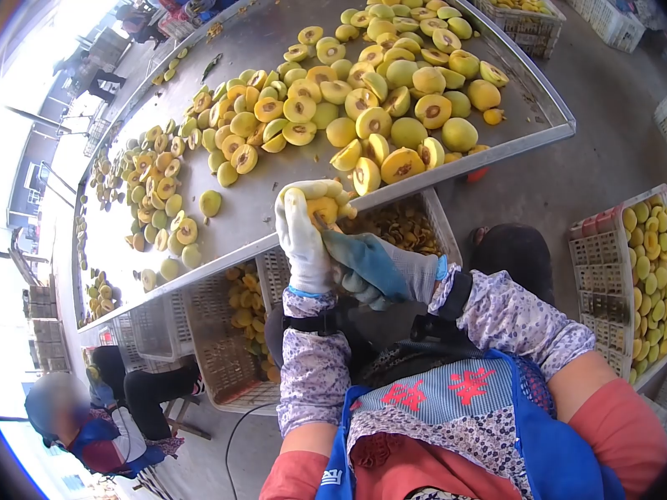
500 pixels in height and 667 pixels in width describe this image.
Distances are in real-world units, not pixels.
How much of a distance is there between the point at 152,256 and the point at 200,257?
0.248 metres

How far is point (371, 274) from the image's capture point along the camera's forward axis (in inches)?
11.05

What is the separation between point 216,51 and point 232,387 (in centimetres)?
116.4

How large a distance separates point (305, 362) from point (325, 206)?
7.94 inches

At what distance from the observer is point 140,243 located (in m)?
0.616

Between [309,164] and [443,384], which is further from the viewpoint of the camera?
[309,164]

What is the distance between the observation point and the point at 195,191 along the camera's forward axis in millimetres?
555

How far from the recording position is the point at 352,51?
0.452 meters

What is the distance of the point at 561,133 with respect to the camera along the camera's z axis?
0.807 feet

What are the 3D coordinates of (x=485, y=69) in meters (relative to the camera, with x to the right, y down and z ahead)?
(0.264, -0.315, 0.305)

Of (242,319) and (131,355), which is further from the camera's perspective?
(131,355)

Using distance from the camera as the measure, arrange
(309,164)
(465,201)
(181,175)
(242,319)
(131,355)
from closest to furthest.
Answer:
1. (309,164)
2. (181,175)
3. (465,201)
4. (242,319)
5. (131,355)

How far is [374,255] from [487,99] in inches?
13.51

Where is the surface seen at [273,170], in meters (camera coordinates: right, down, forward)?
(-0.121, -0.157, 0.487)

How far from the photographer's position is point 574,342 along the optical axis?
0.164 metres

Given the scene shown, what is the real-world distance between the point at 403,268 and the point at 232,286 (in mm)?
733

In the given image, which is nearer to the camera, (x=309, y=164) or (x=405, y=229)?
(x=309, y=164)

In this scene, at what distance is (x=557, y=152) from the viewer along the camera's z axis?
0.519m

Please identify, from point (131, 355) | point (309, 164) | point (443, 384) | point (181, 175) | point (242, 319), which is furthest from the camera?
point (131, 355)

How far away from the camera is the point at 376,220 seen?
2.392 feet

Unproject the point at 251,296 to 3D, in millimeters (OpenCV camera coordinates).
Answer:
(-285, 162, 846)

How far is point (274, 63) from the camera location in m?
0.539

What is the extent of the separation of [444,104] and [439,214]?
8.75 inches
